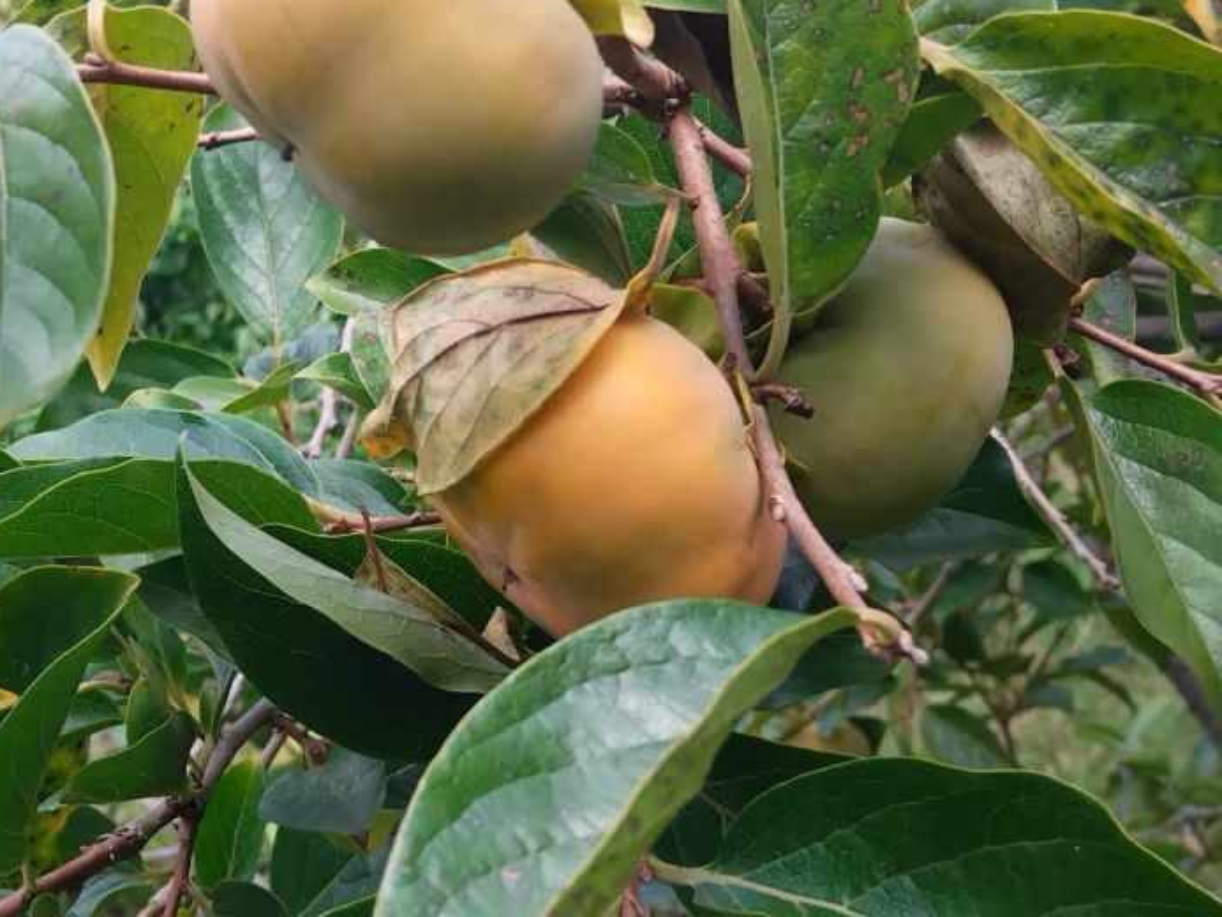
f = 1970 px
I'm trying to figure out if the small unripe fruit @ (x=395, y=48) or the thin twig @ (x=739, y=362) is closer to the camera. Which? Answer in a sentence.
Comparing the small unripe fruit @ (x=395, y=48) with the thin twig @ (x=739, y=362), the nearer to the camera is the small unripe fruit.

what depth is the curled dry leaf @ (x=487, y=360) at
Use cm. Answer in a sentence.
From the viewpoint of this photo, the curled dry leaf @ (x=487, y=360) is 27.8 cm away.

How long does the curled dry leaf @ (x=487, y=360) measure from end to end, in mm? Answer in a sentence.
In real life, the curled dry leaf @ (x=487, y=360) is about 47 mm long.

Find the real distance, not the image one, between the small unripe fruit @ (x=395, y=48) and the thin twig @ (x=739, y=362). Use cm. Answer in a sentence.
The Euclidean distance from the small unripe fruit @ (x=395, y=48) to the thin twig @ (x=739, y=362) measures 7.8 cm.

